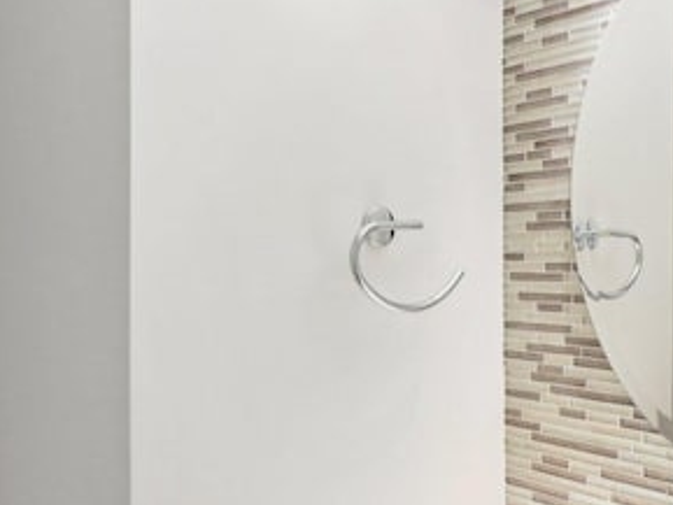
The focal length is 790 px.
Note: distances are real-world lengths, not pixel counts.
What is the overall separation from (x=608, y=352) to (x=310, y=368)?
0.45m

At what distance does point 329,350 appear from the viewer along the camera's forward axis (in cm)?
111

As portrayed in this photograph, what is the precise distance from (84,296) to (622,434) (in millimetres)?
802

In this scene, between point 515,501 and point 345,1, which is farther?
point 515,501

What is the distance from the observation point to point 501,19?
135 cm

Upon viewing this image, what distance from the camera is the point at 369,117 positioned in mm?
1154

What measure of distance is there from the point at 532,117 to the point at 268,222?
52 centimetres

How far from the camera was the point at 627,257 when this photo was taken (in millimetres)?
1172

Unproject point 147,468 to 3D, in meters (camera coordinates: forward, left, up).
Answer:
(0.94, 0.23, -0.26)

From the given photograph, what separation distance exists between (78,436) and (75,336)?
0.14 m

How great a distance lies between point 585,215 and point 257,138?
52 cm

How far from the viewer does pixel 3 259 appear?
1417mm

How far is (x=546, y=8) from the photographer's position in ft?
4.24

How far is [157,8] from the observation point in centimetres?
95

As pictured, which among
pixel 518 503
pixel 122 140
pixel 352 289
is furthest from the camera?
pixel 518 503

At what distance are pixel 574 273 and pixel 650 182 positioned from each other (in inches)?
7.1

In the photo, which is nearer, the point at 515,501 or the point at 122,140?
the point at 122,140

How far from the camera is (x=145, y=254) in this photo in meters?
0.94

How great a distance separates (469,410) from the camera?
1290 mm

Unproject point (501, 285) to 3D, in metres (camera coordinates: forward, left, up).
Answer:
(1.34, -0.28, -0.06)

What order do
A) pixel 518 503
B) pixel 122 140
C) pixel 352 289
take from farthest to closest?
pixel 518 503 → pixel 352 289 → pixel 122 140

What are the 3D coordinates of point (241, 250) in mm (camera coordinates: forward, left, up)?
(1018, 126, 3)
